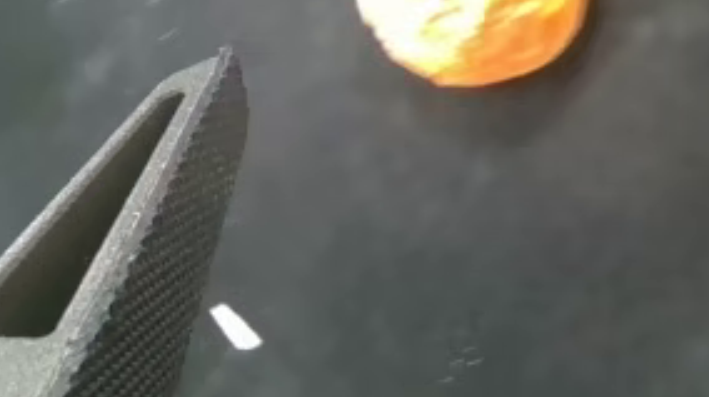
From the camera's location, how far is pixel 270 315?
11.34 inches

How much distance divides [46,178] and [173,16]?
0.270ft

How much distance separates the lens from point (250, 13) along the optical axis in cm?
32.4

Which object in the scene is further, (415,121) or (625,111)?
(415,121)

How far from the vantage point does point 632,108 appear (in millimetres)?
250

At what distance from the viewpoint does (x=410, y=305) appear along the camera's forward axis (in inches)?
10.53

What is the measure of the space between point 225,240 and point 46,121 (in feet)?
0.350

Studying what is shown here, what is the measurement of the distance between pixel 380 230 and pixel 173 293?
0.582 ft

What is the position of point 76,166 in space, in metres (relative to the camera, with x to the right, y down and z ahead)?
(-0.109, -0.014, 0.342)

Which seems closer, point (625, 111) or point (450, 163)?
point (625, 111)

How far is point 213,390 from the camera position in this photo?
11.44 inches

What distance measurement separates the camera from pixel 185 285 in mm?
107

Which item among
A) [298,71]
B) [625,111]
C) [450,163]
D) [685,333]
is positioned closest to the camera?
[685,333]

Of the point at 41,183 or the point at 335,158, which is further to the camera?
the point at 41,183

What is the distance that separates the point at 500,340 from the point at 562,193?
50 mm

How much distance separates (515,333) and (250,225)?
0.342 feet

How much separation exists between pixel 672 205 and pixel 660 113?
30 millimetres

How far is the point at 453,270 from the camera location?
0.866ft

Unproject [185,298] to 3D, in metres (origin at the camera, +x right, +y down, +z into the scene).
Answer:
(-0.020, 0.012, 0.107)

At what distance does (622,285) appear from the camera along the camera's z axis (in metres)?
0.240

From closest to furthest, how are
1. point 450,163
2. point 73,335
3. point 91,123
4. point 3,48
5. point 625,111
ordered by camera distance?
point 73,335 → point 625,111 → point 450,163 → point 91,123 → point 3,48

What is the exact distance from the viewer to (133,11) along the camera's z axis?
1.149 ft

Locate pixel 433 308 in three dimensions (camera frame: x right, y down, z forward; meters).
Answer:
(0.026, 0.035, 0.264)
